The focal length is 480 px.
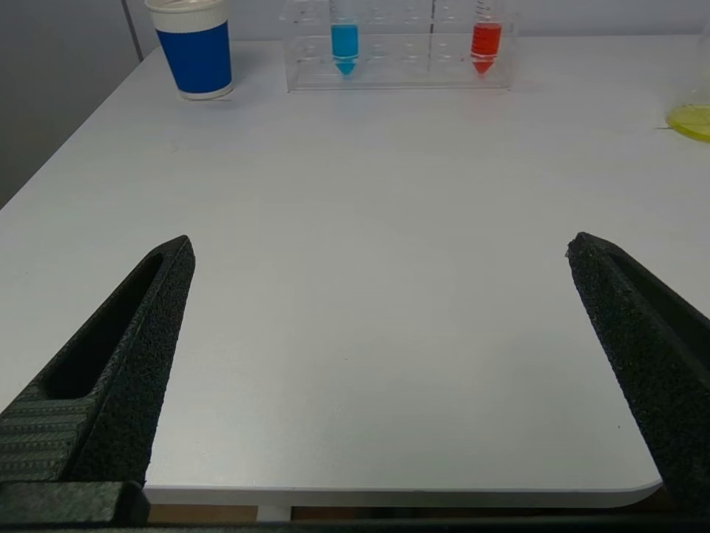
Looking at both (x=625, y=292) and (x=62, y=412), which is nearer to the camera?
(x=62, y=412)

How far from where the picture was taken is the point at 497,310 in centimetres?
28.9

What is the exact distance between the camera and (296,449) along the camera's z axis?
0.227m

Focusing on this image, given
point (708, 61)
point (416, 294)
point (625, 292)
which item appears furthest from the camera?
point (708, 61)

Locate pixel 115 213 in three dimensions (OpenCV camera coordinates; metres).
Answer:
(-0.188, -0.041, 0.369)

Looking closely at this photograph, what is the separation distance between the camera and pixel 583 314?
286mm

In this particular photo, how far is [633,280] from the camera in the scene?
0.099m

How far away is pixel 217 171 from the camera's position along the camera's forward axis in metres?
0.411

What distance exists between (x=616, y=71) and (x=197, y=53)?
47.0 centimetres

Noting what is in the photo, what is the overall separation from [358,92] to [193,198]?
0.235 meters

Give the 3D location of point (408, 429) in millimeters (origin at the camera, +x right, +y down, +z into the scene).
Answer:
(26, 79, 233)

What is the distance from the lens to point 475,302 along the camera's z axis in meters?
0.294

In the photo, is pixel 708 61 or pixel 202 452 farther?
pixel 708 61

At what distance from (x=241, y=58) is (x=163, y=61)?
0.103 metres

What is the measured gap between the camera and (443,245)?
334mm

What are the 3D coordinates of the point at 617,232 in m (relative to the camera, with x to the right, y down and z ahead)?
(0.187, -0.024, 0.341)

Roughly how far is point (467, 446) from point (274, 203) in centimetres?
23.0

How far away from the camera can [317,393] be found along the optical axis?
0.250 meters

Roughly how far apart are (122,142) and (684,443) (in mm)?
489

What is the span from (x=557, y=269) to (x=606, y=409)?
103mm

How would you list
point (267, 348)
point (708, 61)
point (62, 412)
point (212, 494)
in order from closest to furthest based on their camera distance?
point (62, 412)
point (212, 494)
point (267, 348)
point (708, 61)

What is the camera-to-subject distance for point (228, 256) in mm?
329

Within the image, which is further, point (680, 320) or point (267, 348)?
point (267, 348)
